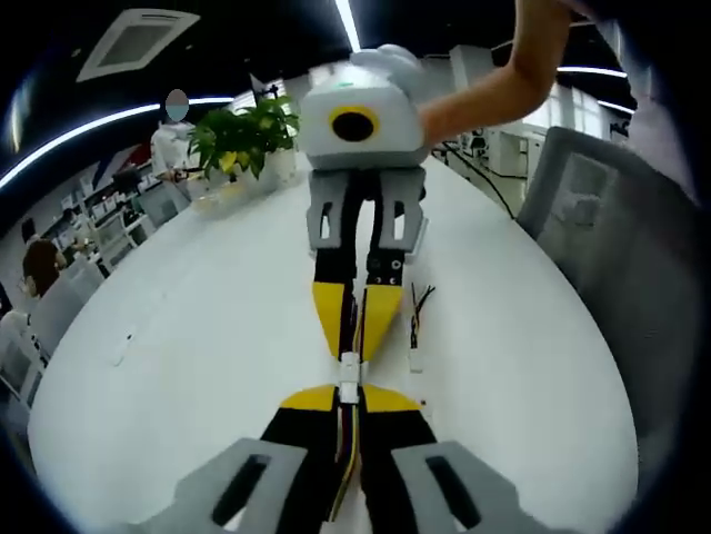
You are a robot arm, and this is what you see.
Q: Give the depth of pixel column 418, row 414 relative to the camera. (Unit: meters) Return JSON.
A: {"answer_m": 0.077}
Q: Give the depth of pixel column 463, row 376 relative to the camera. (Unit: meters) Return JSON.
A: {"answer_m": 0.140}
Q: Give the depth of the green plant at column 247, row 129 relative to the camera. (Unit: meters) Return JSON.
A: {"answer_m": 0.506}
